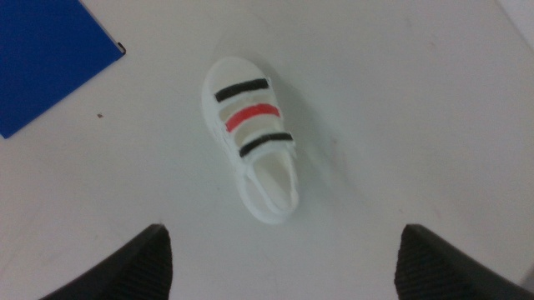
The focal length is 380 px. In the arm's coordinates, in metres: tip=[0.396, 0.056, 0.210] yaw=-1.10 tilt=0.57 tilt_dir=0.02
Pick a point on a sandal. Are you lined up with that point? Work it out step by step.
Sandal: pixel (242, 112)
Where the gripper would land: (212, 229)
Error right in the image ≈ 0.014 m
Error up in the image ≈ 0.082 m
Image right, in the arm's axes = (cos(yaw), sin(yaw)) = (cos(-1.10), sin(-1.10)) = (0.454, -0.891)
Image up, in the arm's axes = (-sin(yaw), cos(yaw)) = (0.891, 0.454)
Move = error right · image right + error up · image up = 0.014 · (0.454, -0.891) + 0.082 · (0.891, 0.454) = (0.079, 0.025) m
Target = tip + move = (0.396, 0.056) + (0.079, 0.025) = (0.475, 0.081) m
Length of the move = √(0.079² + 0.025²) = 0.083 m
Lined up (within 0.02 m)? 0.083 ≥ 0.02, so no
